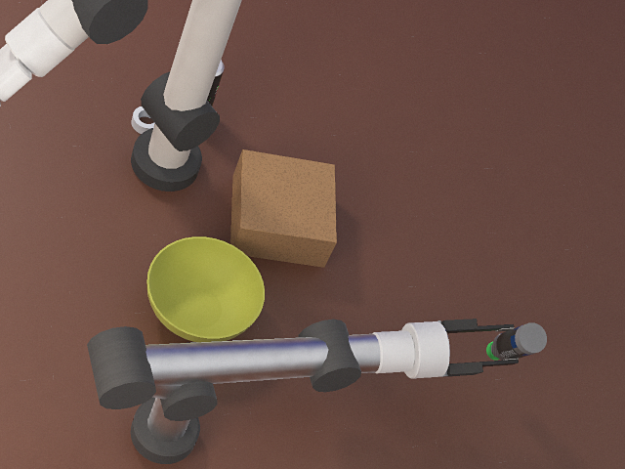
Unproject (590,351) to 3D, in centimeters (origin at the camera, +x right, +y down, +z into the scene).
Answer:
(48.0, 20.1, 212.1)

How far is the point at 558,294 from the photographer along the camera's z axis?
217.4cm

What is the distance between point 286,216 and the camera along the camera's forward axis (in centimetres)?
201.1

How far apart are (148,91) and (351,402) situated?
589 millimetres

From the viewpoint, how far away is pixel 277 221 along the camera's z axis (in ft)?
6.56

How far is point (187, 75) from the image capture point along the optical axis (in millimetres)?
1878

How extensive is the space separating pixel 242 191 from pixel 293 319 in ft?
0.74

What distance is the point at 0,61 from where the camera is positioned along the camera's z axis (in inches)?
62.71

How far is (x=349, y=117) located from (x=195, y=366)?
2.582 ft

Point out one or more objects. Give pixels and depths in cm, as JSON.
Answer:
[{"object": "bowl", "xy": [205, 289], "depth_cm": 197.4}]

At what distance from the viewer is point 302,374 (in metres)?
1.76

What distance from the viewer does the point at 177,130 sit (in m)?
1.94

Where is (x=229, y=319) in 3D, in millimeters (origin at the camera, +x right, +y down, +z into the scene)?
(-131, 136, 1949)

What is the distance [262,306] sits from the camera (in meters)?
1.91

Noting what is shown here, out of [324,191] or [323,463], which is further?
[324,191]

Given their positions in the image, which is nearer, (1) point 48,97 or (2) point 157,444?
(2) point 157,444

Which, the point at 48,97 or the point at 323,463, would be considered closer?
the point at 323,463

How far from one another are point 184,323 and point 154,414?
8.74 inches
